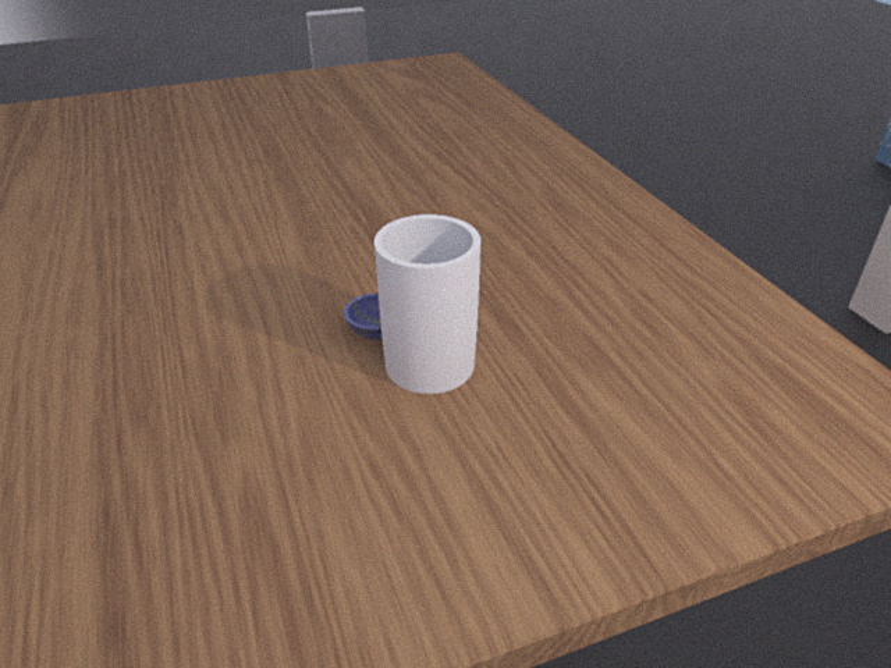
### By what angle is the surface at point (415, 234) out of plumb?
0°

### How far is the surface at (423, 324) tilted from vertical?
1°

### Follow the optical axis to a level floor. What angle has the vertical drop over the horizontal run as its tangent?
37°

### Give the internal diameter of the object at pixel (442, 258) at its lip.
6.2 cm

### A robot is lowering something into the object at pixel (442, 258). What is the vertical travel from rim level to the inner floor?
10.6 cm

